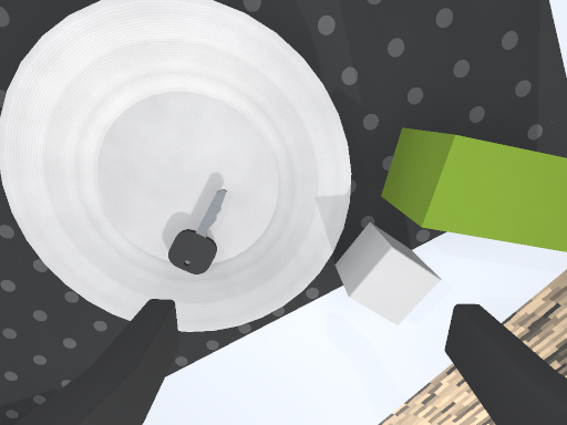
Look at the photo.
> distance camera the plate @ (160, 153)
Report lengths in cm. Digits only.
17
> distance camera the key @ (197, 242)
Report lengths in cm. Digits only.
18
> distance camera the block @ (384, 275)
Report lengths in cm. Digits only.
16
